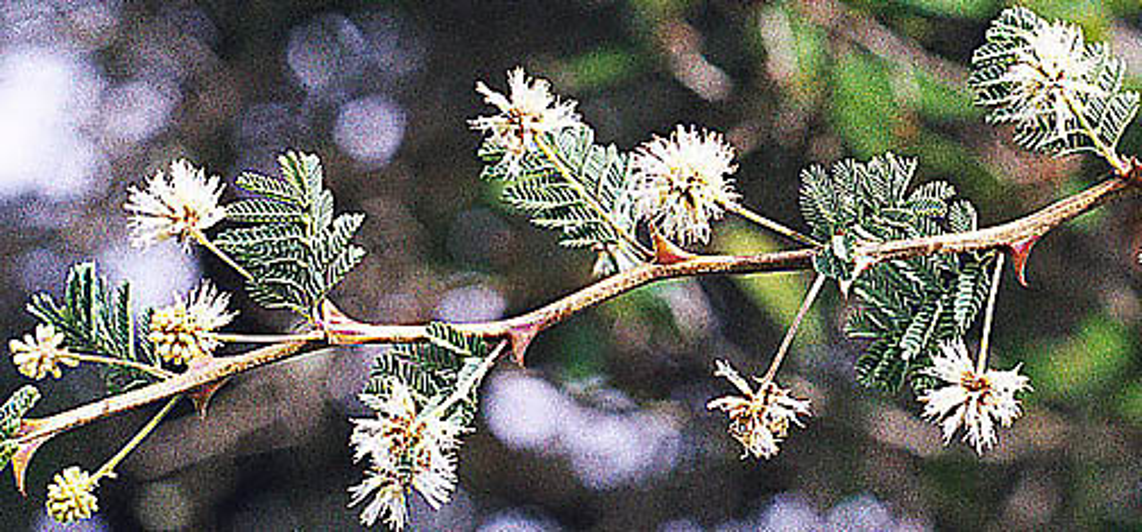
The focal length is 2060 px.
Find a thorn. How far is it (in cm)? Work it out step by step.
Pixel: (26, 453)
Opposite edges: (21, 494), (32, 419)
Size in pixels = √((32 - 21)² + (494 - 419)²) = 76 px
Actual size ≈ 1.0 cm
Depth = focal length · actual size / size in pixels = 2060 · 1.0 / 76 = 27.1 cm
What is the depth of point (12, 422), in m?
0.272
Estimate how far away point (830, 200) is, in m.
0.290
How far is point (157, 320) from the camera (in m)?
0.280
